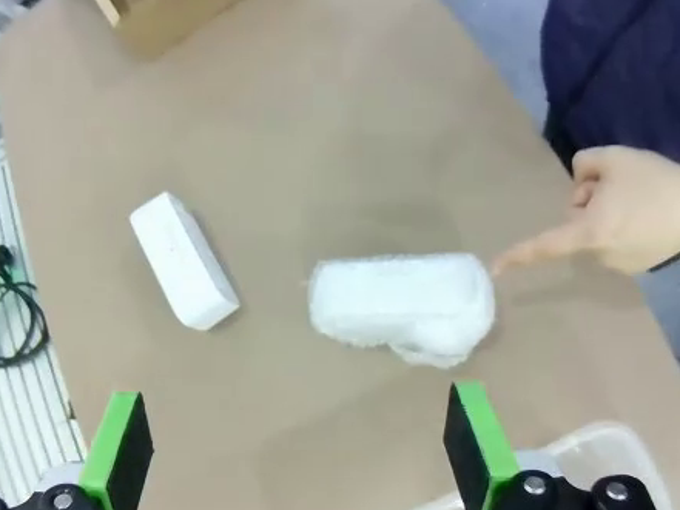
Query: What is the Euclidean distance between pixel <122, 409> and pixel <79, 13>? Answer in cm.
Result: 79.7
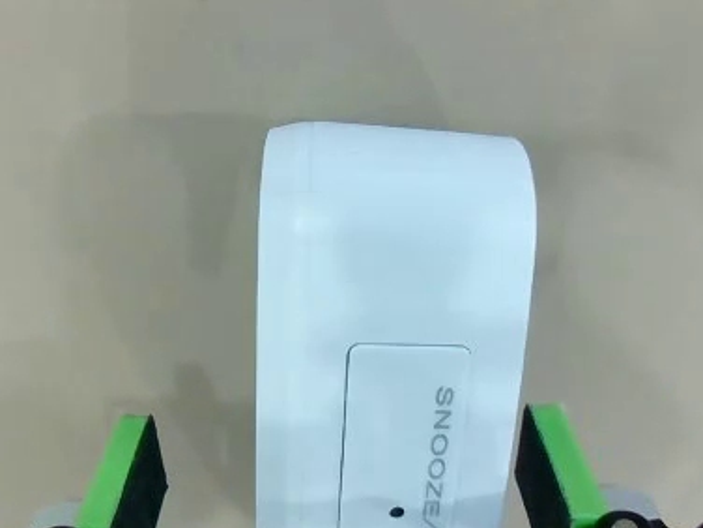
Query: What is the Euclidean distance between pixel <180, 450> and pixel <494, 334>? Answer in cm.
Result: 12.0
